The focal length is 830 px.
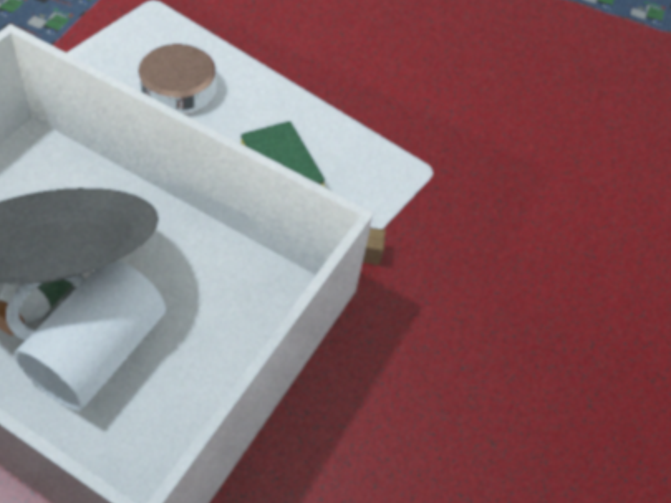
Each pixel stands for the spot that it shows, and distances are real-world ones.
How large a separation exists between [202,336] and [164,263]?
8.6cm

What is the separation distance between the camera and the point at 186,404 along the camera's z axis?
0.700 m

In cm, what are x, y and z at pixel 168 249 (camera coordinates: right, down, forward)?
(-16.0, -0.3, 78.7)

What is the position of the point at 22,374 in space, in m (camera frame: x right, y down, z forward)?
(-0.264, 0.104, 0.698)

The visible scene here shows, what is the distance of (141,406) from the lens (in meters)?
0.694

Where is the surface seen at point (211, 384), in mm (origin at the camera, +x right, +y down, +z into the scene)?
(-106, 113, 713)

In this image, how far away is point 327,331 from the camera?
0.758 meters

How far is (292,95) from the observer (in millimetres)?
928

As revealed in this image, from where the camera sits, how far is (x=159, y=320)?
0.742 m

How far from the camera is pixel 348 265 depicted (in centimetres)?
70.1

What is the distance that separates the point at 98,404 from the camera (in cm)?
69.1

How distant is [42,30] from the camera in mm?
2309

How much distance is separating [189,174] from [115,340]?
7.39 inches

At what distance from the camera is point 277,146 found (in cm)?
84.6
